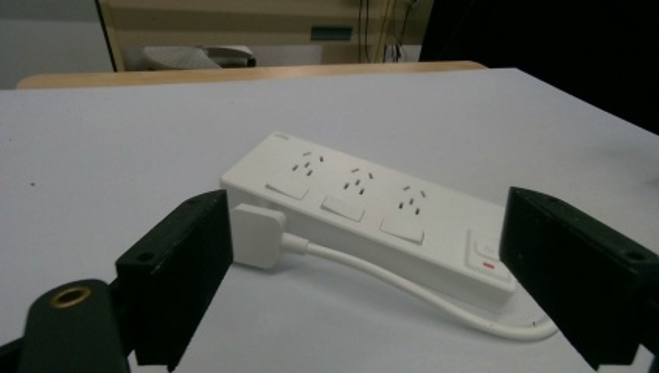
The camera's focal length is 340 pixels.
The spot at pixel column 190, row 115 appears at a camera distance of 35.9 cm.
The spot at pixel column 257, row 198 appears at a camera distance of 24.2 cm.
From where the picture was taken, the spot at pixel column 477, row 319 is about 20.2 cm away.
